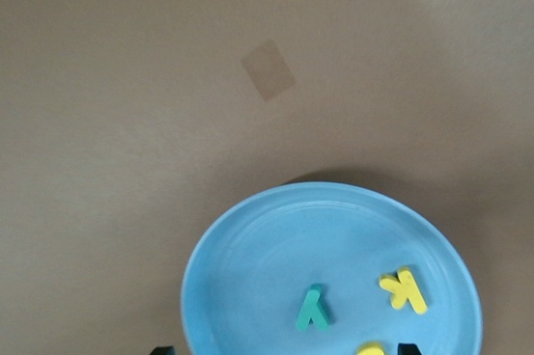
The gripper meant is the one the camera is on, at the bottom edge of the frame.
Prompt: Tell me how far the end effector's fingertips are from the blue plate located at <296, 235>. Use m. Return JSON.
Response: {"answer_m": 0.099}

